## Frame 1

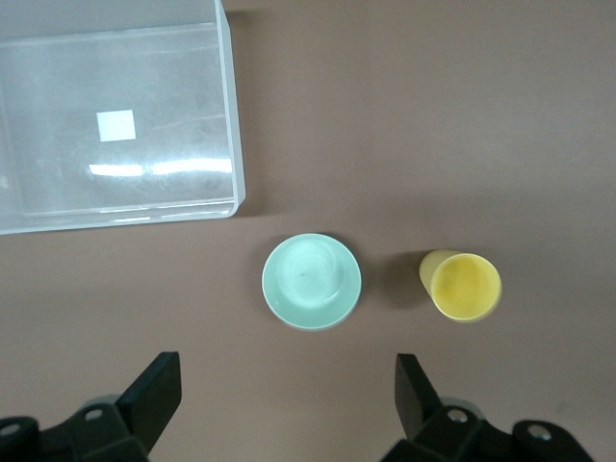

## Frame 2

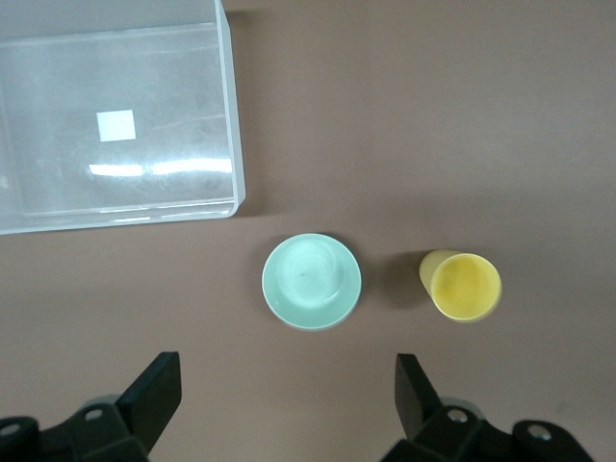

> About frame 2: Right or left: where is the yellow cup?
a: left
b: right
b
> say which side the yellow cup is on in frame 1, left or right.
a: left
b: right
b
